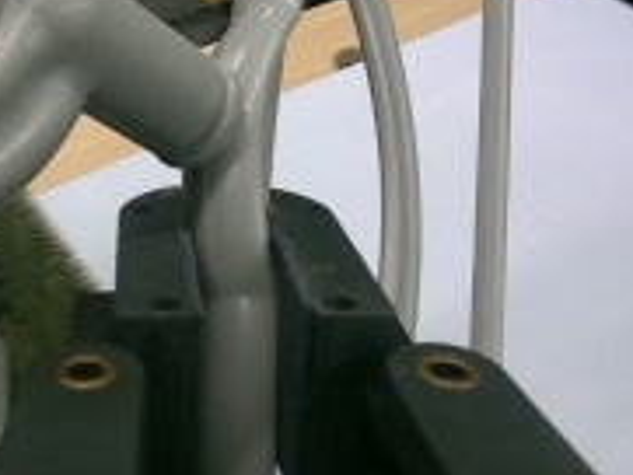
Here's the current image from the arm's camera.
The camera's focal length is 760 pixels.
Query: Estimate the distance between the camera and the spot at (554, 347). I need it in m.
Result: 0.463 m
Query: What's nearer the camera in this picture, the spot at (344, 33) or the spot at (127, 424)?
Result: The spot at (127, 424)
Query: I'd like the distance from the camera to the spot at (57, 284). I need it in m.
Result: 0.300 m
